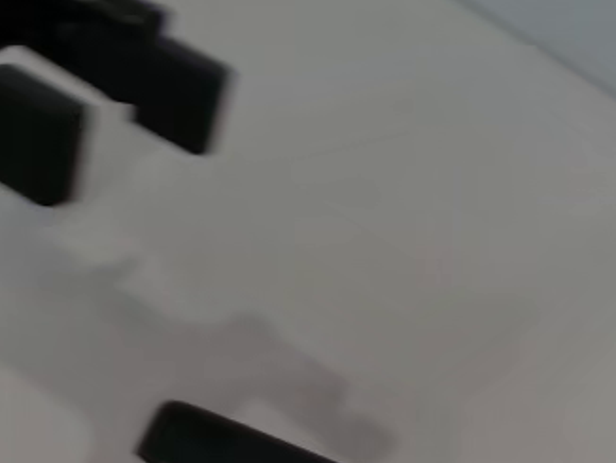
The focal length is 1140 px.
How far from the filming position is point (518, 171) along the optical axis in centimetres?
47.2

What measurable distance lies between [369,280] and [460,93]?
0.136 meters

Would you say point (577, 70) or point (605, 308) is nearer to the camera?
point (605, 308)

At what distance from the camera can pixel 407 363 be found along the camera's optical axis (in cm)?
38.6

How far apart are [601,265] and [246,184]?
143 mm

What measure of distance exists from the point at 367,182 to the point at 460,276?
6.6cm

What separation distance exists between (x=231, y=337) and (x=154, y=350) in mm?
27

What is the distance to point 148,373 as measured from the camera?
381 mm

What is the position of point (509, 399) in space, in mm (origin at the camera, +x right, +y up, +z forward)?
(66, -55, 374)

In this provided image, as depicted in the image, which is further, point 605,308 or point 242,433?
point 605,308

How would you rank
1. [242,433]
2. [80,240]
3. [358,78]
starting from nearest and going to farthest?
1. [242,433]
2. [80,240]
3. [358,78]

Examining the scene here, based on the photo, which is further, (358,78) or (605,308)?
(358,78)

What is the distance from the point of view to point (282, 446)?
0.876ft

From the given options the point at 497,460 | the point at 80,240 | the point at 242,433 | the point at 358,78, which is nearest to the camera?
the point at 242,433

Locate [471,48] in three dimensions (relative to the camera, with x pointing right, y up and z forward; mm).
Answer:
(78, 88, 550)

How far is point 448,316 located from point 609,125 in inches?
5.69

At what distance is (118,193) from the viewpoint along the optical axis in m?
0.458

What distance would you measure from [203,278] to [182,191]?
0.178 feet

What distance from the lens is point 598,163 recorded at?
47.7cm

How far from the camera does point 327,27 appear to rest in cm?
56.4

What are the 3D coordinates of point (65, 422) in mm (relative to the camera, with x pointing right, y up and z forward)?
(-77, -61, 364)

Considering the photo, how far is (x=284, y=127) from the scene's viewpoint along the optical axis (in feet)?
1.626

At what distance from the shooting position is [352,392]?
0.376m
